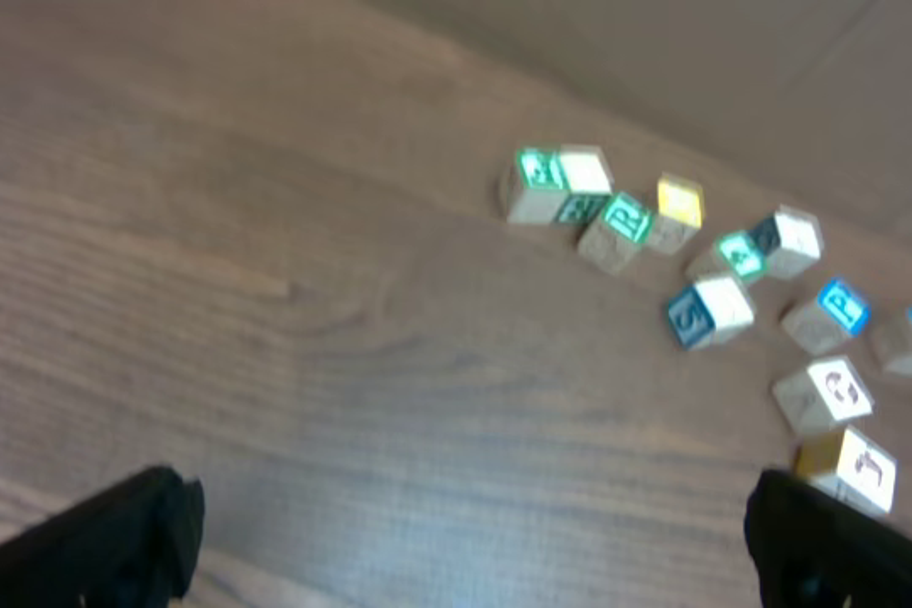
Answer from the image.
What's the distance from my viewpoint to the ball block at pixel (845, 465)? Approximately 276 millimetres.
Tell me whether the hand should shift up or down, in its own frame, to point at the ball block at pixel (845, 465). It's down in the gripper's frame.
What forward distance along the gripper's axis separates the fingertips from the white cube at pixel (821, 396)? 178 millimetres or so.
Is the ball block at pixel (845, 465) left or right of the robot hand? Looks like right.
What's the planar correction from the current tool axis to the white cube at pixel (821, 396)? Move the gripper 204 millimetres to the right and 104 millimetres down.
